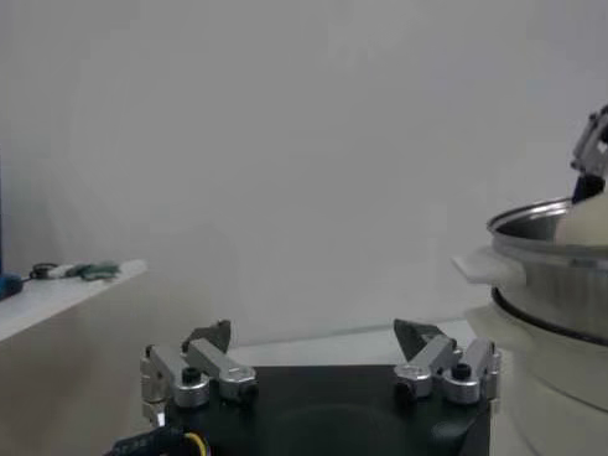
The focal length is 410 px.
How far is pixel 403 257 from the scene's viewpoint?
2.474 ft

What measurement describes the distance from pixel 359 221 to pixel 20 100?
72.1 cm

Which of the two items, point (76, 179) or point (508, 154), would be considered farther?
point (76, 179)

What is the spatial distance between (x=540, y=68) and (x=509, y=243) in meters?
0.48

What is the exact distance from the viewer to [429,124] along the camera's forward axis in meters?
0.72

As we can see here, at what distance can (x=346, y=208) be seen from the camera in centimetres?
75.5

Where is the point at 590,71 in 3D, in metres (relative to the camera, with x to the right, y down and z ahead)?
(0.465, -0.255, 0.672)

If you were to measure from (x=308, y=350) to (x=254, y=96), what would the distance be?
0.47 metres

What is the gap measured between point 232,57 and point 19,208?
0.54m

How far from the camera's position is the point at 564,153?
0.69 metres

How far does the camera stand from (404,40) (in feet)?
2.32

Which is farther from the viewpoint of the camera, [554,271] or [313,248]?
[313,248]

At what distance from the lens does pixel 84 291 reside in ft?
1.73

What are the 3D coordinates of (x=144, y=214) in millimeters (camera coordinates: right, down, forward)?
(-318, -26, 798)

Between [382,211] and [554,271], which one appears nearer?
[554,271]

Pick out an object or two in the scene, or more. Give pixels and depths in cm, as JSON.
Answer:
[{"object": "steamer", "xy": [598, 290], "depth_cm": 28.5}]

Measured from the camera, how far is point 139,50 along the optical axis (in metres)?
0.76

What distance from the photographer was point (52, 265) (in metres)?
0.69
